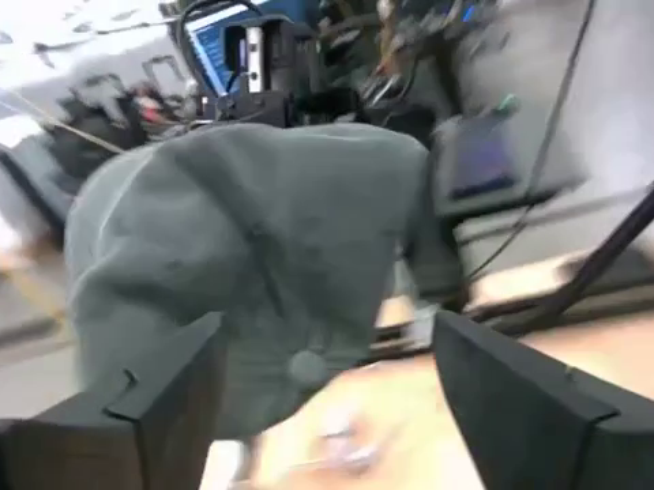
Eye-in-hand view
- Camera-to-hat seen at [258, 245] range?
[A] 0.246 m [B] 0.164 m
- B
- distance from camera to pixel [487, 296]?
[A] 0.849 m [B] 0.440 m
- A
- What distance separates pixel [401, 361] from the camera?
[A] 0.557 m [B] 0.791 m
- B
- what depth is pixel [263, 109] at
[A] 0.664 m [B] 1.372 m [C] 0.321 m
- C
